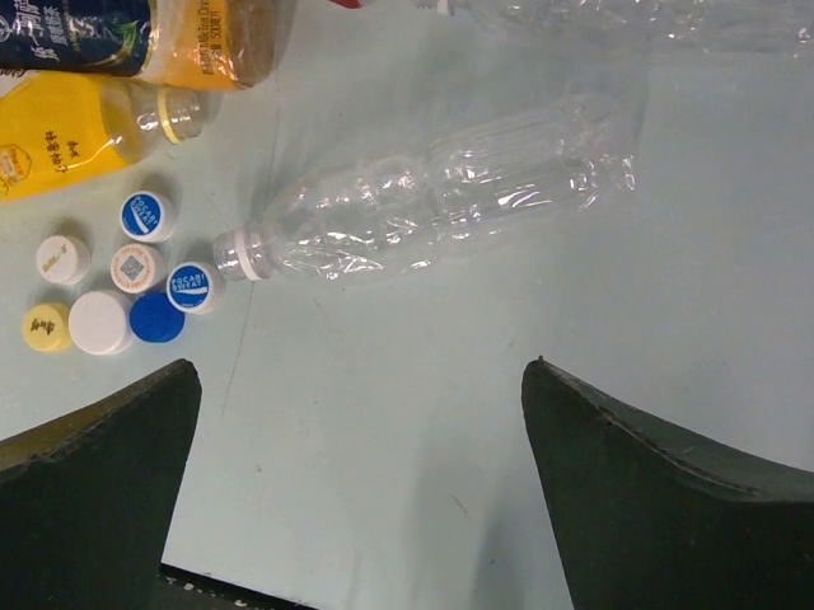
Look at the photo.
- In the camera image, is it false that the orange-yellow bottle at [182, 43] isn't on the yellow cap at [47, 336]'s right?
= yes
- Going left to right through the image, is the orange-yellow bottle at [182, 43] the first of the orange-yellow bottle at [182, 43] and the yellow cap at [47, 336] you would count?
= no
